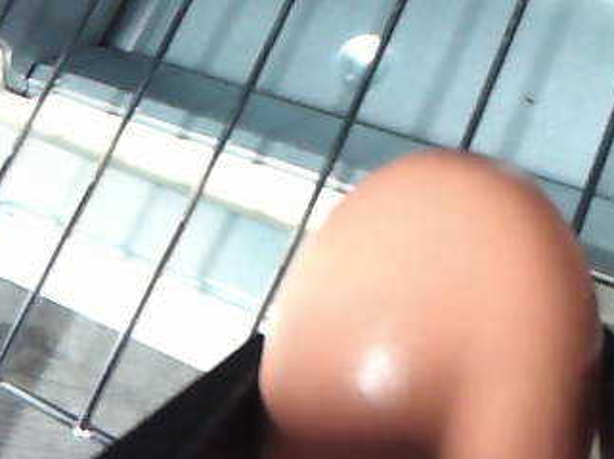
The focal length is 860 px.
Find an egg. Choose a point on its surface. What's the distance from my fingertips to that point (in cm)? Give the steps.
Where the fingertips would meet: at (433, 357), depth ≈ 12.3 cm
Egg: at (431, 368), depth ≈ 8.9 cm
Ahead = object depth − fingertip depth = 8.9 − 12.3 = -3.4 cm
Right of the fingertips ≈ 0.0 cm
Down from the fingertips ≈ -0.7 cm
Distance = √(ahead² + right² + down²) = √((-3.4)² + 0.0² + (-0.7)²) = 3.5 cm
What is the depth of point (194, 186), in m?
0.207
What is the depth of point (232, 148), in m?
0.208
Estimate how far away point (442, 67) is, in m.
0.220
